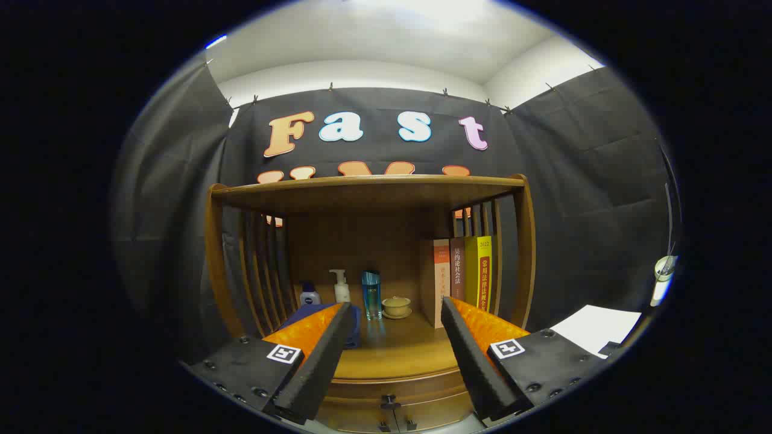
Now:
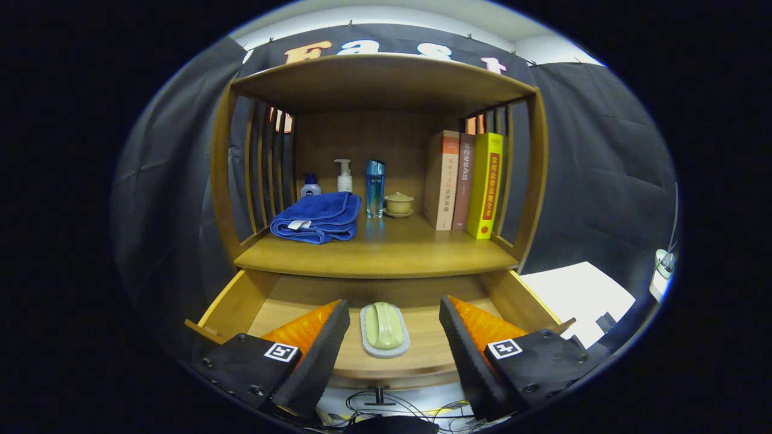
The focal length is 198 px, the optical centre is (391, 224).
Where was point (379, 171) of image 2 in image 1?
[374, 281]
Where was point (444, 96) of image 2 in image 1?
[430, 201]
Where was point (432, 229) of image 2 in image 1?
[431, 328]
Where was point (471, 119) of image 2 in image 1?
[458, 212]
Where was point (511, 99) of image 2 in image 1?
[497, 194]
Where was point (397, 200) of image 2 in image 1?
[395, 305]
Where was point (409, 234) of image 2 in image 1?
[410, 334]
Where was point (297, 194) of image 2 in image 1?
[297, 300]
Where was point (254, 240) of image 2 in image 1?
hidden
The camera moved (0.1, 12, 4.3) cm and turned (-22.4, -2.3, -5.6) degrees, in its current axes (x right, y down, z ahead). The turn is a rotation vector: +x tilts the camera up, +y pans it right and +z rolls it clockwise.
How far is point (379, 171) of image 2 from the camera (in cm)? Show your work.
In image 1: (374, 281)
Lens distortion: too large to triangulate
Depth ≈ 52.1 cm
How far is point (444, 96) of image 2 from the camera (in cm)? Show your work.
In image 1: (430, 201)
Lens distortion: too large to triangulate
Depth ≈ 35.9 cm
